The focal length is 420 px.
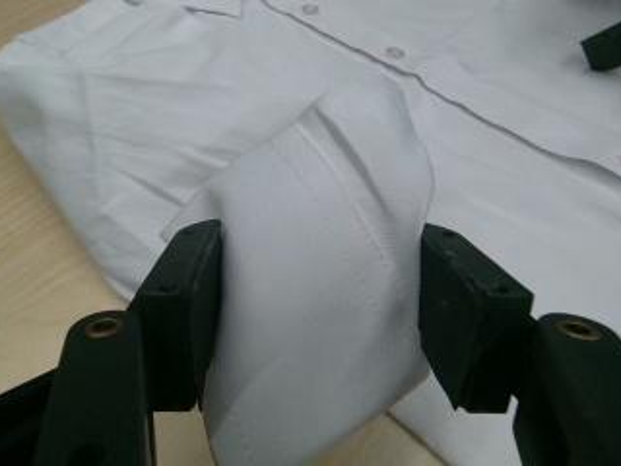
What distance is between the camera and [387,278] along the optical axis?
9.8cm

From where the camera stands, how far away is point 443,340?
3.51 inches

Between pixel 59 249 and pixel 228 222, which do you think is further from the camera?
pixel 59 249

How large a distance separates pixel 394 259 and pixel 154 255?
0.393 ft

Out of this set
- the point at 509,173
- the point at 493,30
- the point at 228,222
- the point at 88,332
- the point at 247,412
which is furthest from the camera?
the point at 493,30

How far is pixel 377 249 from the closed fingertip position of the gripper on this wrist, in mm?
20

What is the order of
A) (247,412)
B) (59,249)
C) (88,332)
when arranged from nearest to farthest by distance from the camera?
(88,332), (247,412), (59,249)

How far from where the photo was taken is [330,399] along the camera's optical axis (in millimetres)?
93

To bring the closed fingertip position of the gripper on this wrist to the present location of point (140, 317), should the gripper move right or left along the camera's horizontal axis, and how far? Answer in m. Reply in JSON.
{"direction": "left", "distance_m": 0.031}

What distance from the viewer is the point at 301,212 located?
0.348 ft

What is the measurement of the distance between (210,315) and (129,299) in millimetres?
97

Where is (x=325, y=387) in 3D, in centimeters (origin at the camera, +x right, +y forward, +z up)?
(0.3, 9.3, -3.4)

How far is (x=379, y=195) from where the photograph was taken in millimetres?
107

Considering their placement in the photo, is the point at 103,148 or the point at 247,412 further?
the point at 103,148

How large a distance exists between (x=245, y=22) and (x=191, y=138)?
4.21 inches

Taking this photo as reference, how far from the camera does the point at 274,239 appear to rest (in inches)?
4.04

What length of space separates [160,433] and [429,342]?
0.105m

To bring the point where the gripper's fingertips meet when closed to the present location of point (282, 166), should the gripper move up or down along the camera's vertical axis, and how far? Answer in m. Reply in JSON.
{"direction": "up", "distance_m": 0.026}

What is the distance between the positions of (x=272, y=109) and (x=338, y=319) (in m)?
0.164

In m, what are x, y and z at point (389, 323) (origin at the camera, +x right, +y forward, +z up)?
(0.018, 0.098, -0.021)

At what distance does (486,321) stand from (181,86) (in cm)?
21.8

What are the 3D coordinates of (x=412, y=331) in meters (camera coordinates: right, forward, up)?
(0.024, 0.101, -0.023)

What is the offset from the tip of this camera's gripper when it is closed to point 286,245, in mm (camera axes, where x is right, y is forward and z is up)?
(-7, -13, 5)

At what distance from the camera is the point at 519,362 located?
0.079 metres

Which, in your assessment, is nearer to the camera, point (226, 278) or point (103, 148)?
point (226, 278)

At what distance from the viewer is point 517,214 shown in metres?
0.200

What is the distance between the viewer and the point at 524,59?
26.3cm
